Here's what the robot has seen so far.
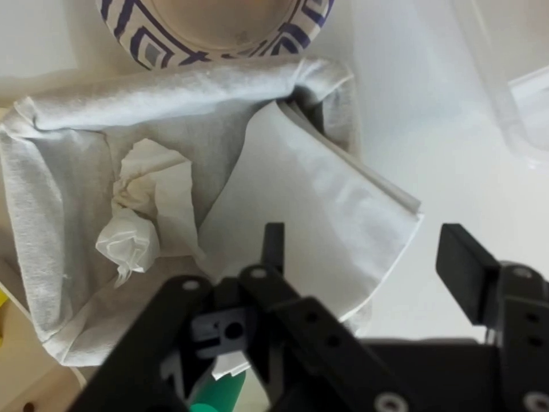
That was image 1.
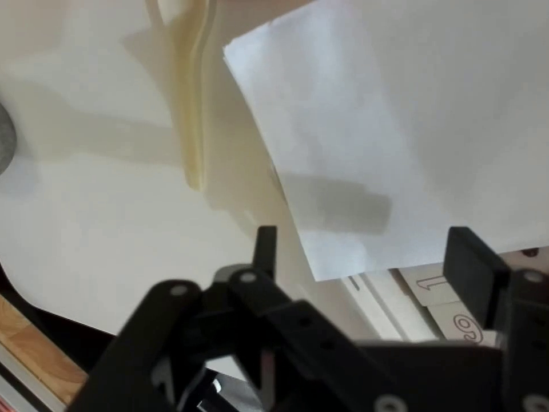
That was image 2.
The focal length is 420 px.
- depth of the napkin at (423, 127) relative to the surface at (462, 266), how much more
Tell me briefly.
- 0.036 metres, approximately.
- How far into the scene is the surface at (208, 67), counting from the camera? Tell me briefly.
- I'd estimate 0.250 metres.
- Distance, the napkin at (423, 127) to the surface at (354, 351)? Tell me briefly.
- approx 0.130 metres
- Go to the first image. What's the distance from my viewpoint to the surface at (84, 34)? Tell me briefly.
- Around 0.291 metres.
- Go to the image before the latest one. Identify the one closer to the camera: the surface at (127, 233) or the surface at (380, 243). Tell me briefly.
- The surface at (380, 243), I think.
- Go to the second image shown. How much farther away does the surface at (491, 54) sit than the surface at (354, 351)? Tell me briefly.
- by 0.085 metres
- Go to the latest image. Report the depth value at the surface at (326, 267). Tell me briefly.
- 0.211 metres, roughly.
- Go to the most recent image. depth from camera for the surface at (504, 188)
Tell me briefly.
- It's about 0.183 metres away.
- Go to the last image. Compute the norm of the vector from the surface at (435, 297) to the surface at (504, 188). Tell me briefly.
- ~0.061 metres
